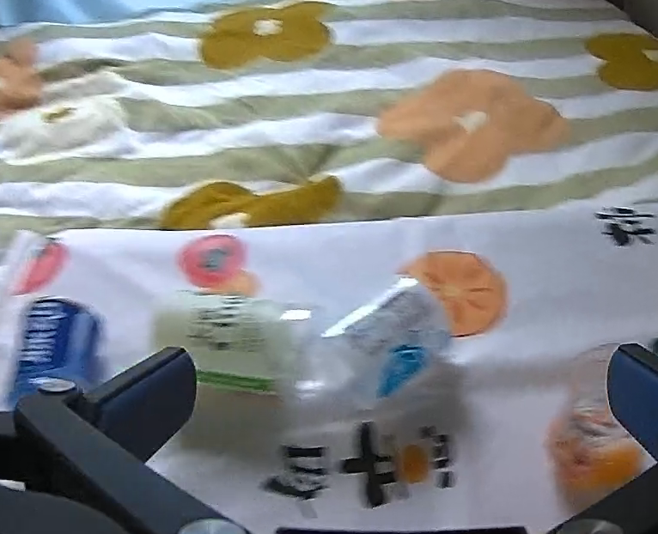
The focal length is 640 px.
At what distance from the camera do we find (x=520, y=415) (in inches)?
15.63

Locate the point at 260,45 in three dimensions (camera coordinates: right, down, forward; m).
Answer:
(-0.133, -0.408, 1.137)

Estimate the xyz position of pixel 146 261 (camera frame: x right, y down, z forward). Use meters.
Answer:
(-0.155, -0.003, 0.530)

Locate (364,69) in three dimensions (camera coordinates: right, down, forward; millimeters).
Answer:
(58, -338, 1060)

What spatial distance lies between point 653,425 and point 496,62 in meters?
1.045

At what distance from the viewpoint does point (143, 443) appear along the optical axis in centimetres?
12.4

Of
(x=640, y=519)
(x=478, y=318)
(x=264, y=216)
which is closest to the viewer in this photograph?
(x=640, y=519)

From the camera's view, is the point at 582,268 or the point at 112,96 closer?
the point at 582,268

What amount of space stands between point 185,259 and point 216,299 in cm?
12.7

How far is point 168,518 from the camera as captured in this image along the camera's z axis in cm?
6.8

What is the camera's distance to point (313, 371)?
0.395 meters

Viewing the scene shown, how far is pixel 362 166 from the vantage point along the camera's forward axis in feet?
2.896

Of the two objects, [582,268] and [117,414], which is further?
[582,268]

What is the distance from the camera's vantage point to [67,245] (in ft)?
1.827

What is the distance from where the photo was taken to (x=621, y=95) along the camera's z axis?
940 millimetres

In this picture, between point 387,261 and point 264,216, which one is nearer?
point 387,261

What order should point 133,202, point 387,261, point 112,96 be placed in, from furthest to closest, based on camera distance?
point 112,96 > point 133,202 > point 387,261

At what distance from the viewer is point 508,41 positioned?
1105mm

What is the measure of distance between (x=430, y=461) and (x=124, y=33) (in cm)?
112.5

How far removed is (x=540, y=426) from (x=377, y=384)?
0.111 meters

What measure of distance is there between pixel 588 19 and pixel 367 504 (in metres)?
1.149

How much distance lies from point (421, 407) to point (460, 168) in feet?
1.734

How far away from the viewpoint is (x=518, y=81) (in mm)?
1001
